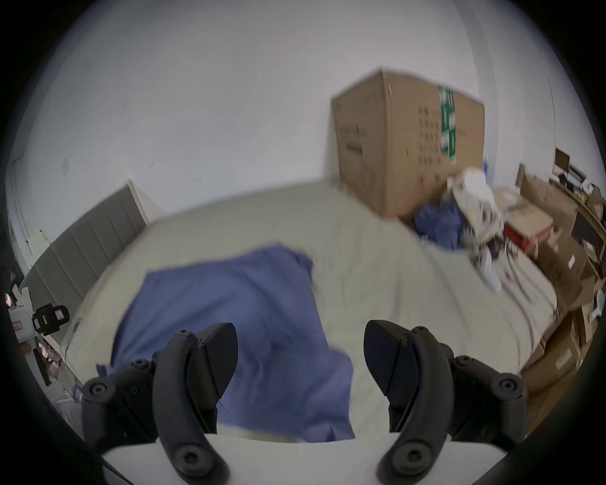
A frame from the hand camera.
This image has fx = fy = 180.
I'm checking: the surface at 355,374 further than 0.5 m from the camera? Answer yes or no.
=> no
What's the z-distance of the surface at 327,343 from the camera (meters)? No need to be exact. Tell me briefly.
=> Roughly 0.29 m from the viewpoint.
How far off is the surface at 171,227 from whoever took this picture (meters)? No need to be exact. Tell me briefly.
=> 0.86 m or so.
How far would I have to move to get from the surface at 205,107 to the surface at 164,204 in a straight line (meters)? No need to be exact. Tell me briefly.
=> About 0.74 m.
